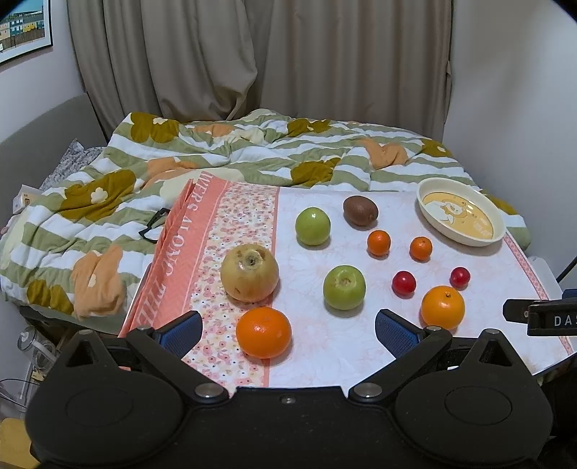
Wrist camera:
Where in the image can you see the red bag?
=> I can't answer that: there isn't a red bag in the photo.
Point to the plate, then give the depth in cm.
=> (460,236), 37.7 cm
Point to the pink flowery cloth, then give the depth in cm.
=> (249,213), 46.3 cm
